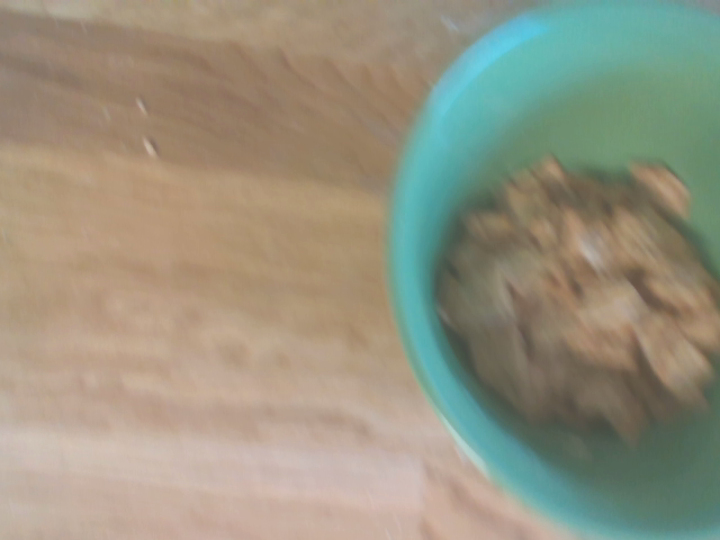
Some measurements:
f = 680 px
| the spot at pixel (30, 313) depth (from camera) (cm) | 24 |
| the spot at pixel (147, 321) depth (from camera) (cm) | 24 |
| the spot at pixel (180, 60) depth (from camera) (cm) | 26 |
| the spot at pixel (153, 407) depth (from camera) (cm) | 24 |
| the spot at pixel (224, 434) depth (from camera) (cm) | 24 |
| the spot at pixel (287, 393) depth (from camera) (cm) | 25 |
